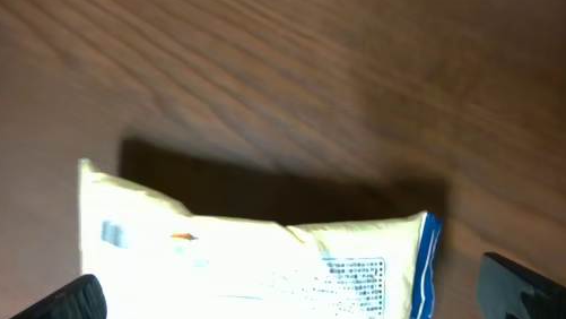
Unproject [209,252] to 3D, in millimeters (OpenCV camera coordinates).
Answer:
(-40, 50, 197)

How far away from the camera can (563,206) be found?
0.209 metres

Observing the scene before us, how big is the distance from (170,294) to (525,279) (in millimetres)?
180

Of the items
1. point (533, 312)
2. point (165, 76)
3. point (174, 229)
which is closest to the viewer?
point (533, 312)

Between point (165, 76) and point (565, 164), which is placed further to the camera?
point (165, 76)

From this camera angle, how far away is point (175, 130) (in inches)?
9.77

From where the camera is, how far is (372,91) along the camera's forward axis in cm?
22.5

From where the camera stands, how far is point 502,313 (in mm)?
80

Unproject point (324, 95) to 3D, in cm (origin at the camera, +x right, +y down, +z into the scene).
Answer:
(2.6, -4.0, 23.0)

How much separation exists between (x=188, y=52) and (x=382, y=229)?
0.166 metres

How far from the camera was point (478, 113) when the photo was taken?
21.5 cm

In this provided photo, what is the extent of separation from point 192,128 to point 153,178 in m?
0.045

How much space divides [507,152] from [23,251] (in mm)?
343

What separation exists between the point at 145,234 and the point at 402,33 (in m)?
0.190

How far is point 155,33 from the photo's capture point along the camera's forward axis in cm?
24.8

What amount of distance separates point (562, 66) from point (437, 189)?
0.096 meters

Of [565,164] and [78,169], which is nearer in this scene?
[565,164]

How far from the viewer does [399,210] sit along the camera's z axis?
225 millimetres

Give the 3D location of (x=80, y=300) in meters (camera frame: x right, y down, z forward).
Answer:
(-0.046, 0.032, 0.081)

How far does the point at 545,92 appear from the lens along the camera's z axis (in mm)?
208

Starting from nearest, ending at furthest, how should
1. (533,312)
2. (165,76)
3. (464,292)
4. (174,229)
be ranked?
(533,312)
(174,229)
(464,292)
(165,76)

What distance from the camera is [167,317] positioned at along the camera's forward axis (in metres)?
0.210
